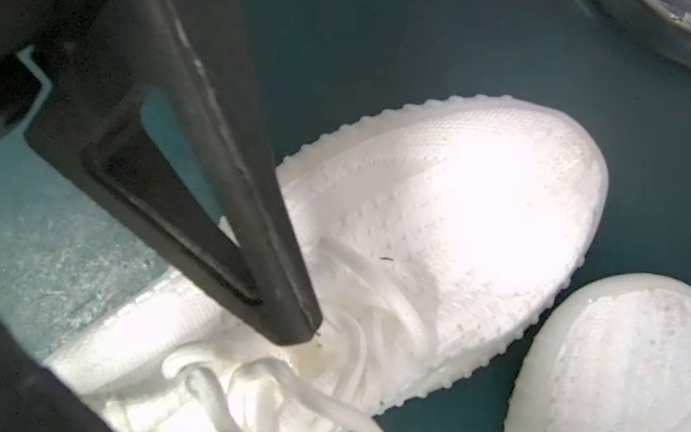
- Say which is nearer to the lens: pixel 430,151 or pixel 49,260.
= pixel 430,151
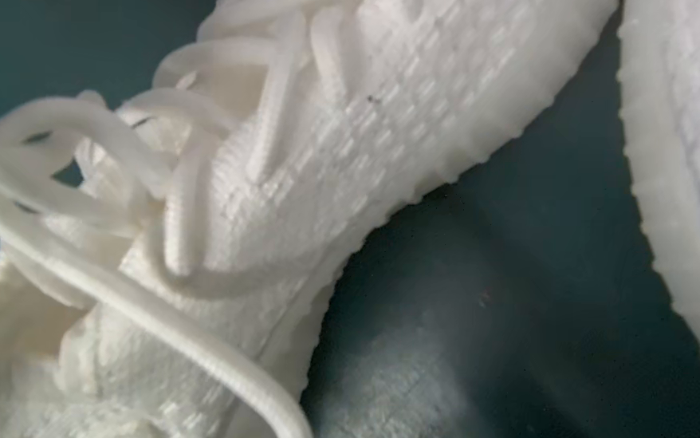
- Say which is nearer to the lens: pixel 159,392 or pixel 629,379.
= pixel 159,392
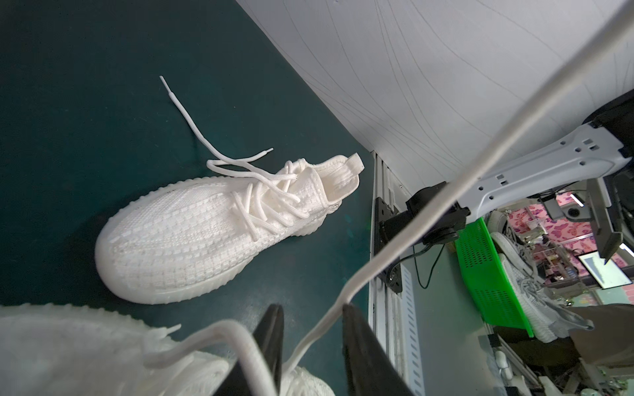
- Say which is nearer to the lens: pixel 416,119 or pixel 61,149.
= pixel 61,149
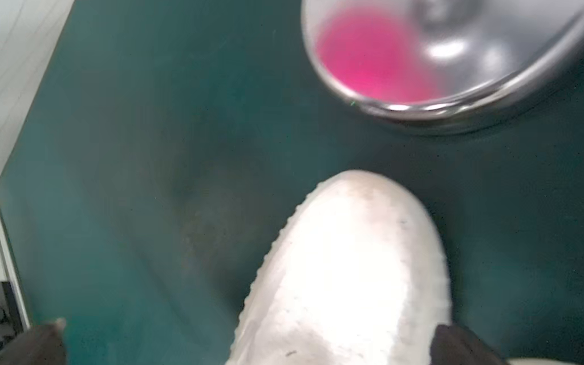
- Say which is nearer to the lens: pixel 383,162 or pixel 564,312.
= pixel 564,312
